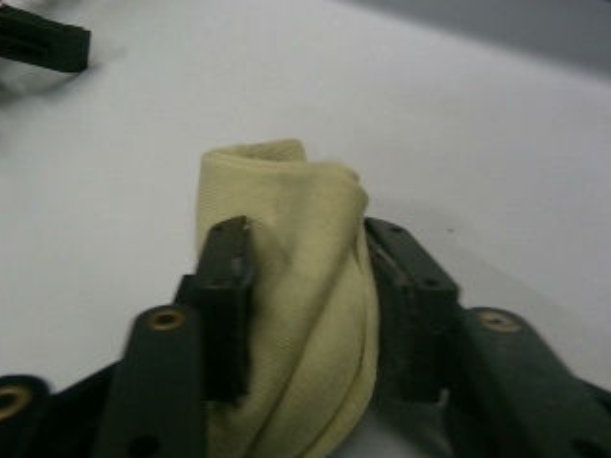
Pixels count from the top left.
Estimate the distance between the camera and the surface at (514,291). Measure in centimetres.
approximately 10.6 cm
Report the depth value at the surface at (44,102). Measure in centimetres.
approximately 20.2 cm
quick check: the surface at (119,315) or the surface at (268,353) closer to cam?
the surface at (268,353)
